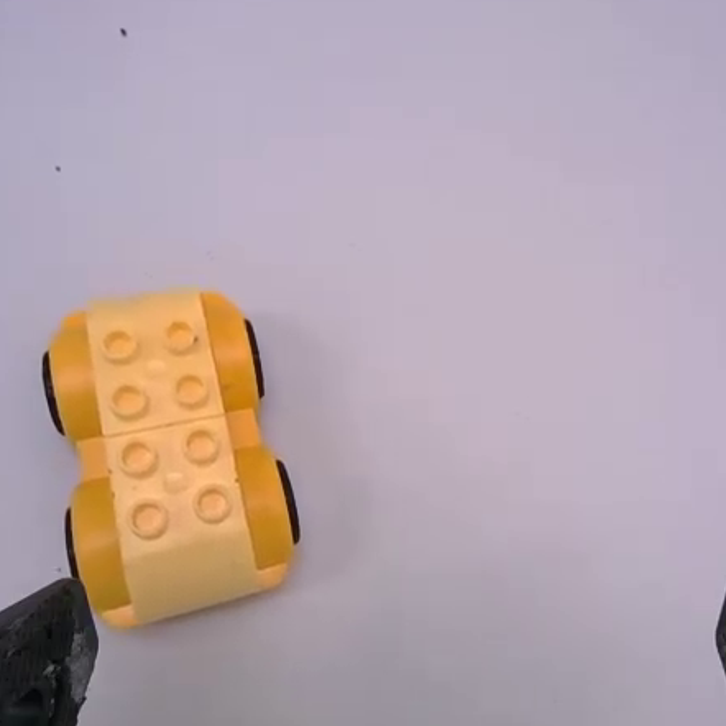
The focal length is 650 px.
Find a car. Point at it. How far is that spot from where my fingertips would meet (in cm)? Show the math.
Where the fingertips would meet: at (409, 613), depth ~ 9.5 cm
Car: at (173, 452), depth ~ 16.8 cm
Forward = object depth - fingertip depth = 16.8 - 9.5 = 7.3 cm
Right of the fingertips ~ -6.1 cm
Down from the fingertips ~ -1.5 cm
Total distance = sqrt(forward**2 + right**2 + down**2) = sqrt(7.3**2 + (-6.1)**2 + (-1.5)**2) = 9.6 cm
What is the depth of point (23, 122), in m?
0.235
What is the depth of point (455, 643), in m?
0.207
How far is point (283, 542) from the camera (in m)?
0.181
